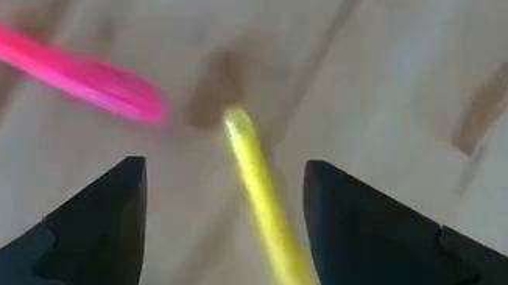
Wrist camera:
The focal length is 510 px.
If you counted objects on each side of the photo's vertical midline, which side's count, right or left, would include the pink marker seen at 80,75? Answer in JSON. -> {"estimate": "left"}
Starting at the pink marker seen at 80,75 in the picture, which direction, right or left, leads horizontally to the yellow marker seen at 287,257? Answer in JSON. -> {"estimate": "right"}
